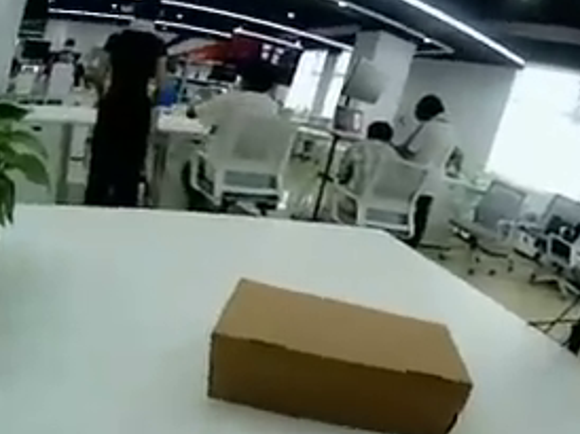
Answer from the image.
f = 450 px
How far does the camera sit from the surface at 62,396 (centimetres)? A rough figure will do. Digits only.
42
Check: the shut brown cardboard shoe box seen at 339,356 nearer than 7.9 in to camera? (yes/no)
No
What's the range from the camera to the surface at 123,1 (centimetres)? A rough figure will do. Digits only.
576
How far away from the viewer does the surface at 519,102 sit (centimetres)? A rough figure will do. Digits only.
514
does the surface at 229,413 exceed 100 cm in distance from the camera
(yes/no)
No
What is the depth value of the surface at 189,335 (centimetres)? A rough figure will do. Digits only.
61
